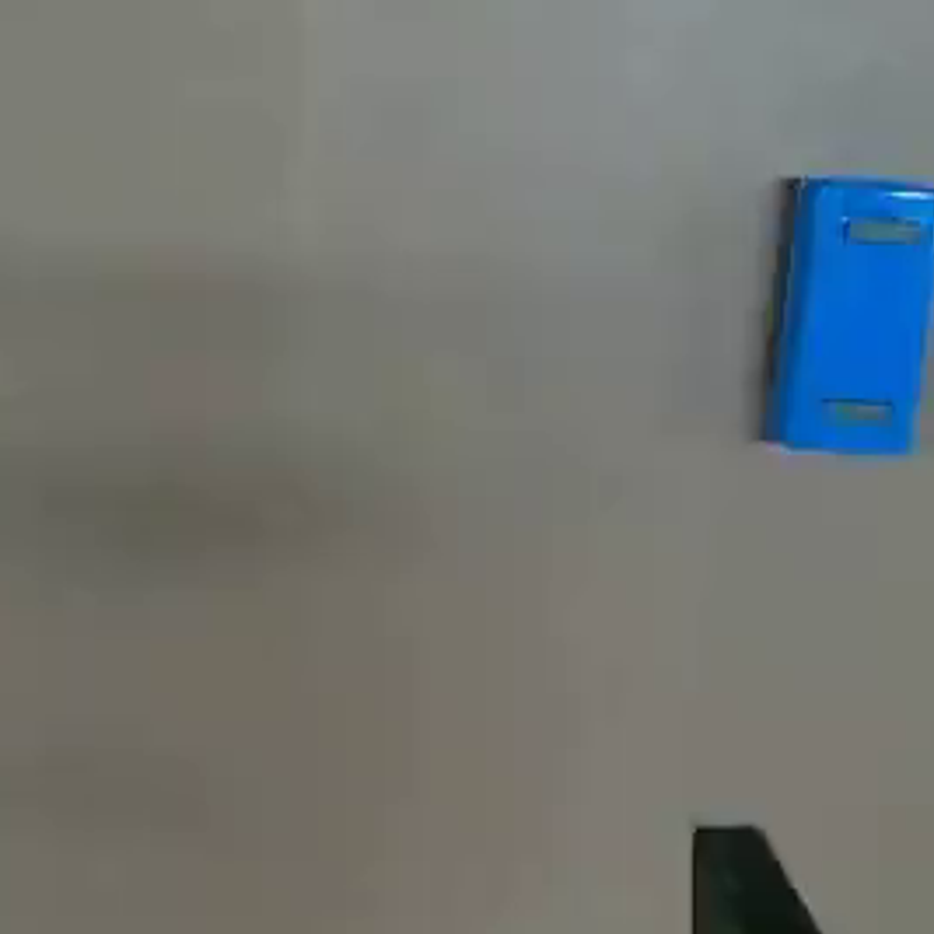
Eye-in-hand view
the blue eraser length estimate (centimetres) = 10.9
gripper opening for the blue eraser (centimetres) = 5.6
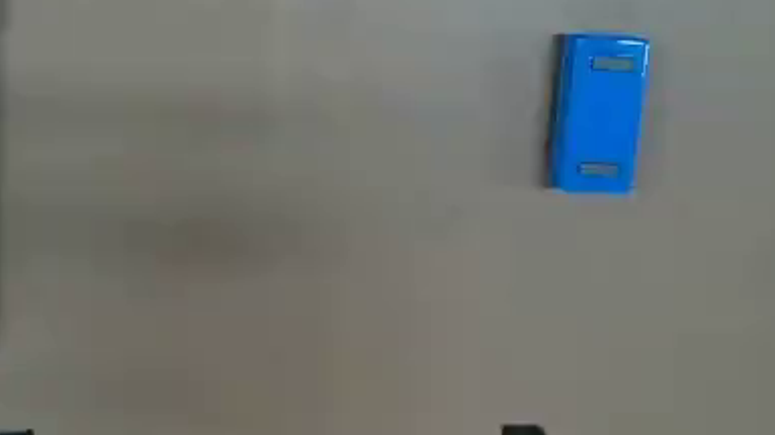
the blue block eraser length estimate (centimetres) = 10.7
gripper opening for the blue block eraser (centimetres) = 5.7
